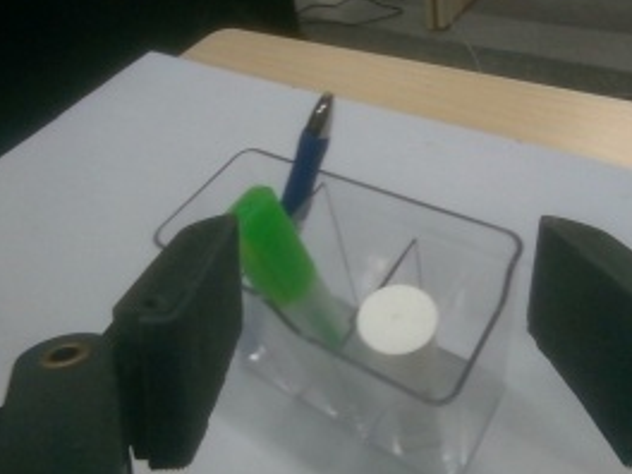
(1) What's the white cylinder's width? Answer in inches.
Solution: 0.9 in
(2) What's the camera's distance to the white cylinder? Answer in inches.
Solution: 6.8 in
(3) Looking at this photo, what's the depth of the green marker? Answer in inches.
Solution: 7.1 in
